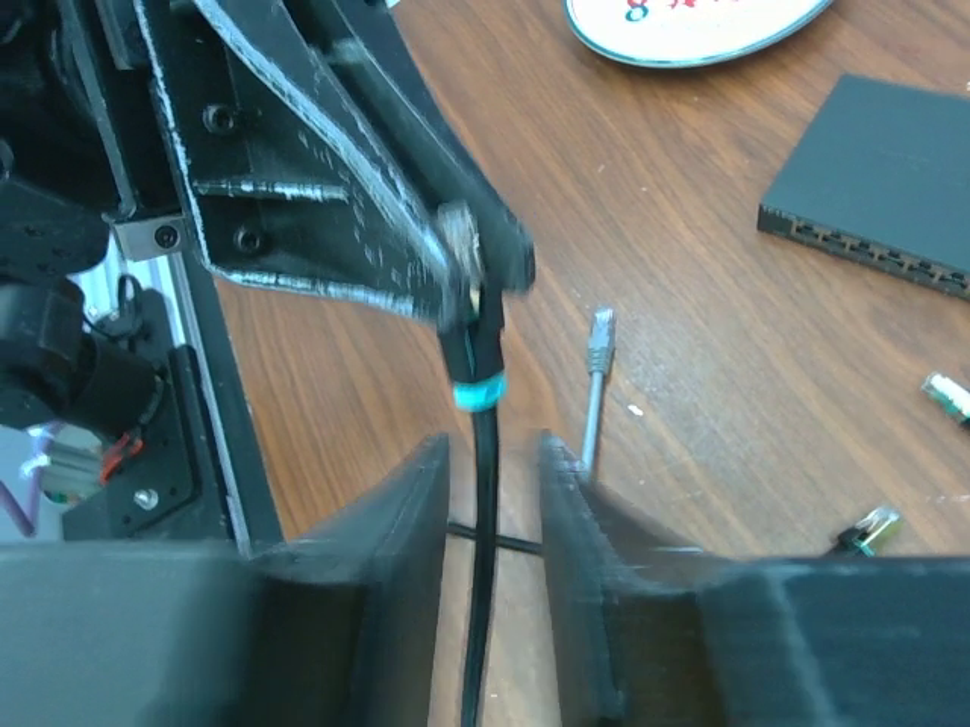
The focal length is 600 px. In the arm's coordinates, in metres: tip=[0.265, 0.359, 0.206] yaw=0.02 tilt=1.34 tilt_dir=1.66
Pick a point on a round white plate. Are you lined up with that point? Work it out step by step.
Round white plate: at (655, 34)
Where the gripper would land, going straight down: (491, 444)
Error right in the image ≈ 0.068 m
Error up in the image ≈ 0.353 m
Image right, in the arm's axes = (cos(yaw), sin(yaw)) = (cos(0.02), sin(0.02)) = (1.000, 0.020)
Image up, in the arm's axes = (-sin(yaw), cos(yaw)) = (-0.020, 1.000)
Move = error right · image right + error up · image up = 0.068 · (1.000, 0.020) + 0.353 · (-0.020, 1.000) = (0.061, 0.354) m
Goal = tip + move = (0.265, 0.359) + (0.061, 0.354) = (0.326, 0.713) m
Distance to move = √(0.061² + 0.354²) = 0.359 m
Lined up (within 0.02 m)? 0.359 ≥ 0.02, so no
